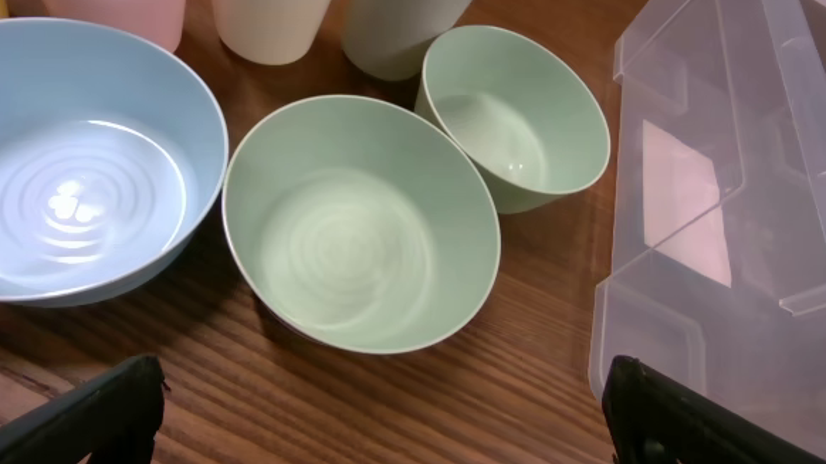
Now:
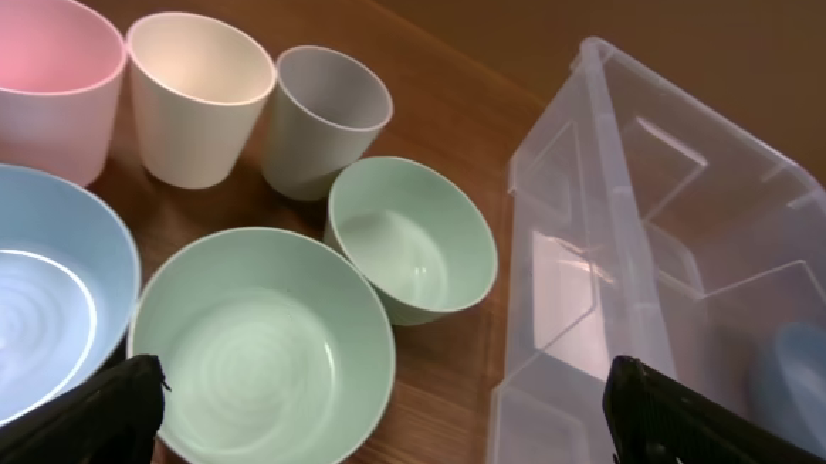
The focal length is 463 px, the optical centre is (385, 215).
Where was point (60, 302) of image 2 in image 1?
[151, 175]
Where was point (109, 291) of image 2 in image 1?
[197, 164]
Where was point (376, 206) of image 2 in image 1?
[470, 86]
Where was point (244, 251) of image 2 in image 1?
[333, 123]
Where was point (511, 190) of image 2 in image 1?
[617, 76]
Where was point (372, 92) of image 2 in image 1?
out of view
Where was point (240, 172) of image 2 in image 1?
[319, 50]
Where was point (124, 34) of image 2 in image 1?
out of view
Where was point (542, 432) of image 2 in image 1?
[664, 326]
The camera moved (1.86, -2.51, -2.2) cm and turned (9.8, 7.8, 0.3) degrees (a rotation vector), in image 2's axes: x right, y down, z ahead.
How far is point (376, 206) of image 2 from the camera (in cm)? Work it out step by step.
In image 1: (470, 86)
Lens distortion: small
Without the rotation = (470, 86) rotated by (-9.8, -7.8, -0.3) degrees = (404, 169)
Parallax in y = 169 - 206 = -37 px
Pixels from centre = 169 - 215 = -46 px
Depth = (focal length · move down - pixels from centre · move ahead) / parallax = (463 · (-2.51) - (-46) · (-2.2)) / (-37) = (-1162.13 - 101.2) / (-37) = -1263.33 / (-37) = 34.1 cm
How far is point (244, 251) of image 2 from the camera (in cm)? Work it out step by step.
In image 1: (333, 123)
Lens distortion: small
Without the rotation = (333, 123) rotated by (-9.8, -7.8, -0.3) degrees = (269, 203)
Parallax in y = 203 - 251 = -48 px
Pixels from centre = 203 - 215 = -12 px
Depth = (focal length · move down - pixels from centre · move ahead) / parallax = (463 · (-2.51) - (-12) · (-2.2)) / (-48) = (-1162.13 - 26.4) / (-48) = -1188.53 / (-48) = 24.8 cm
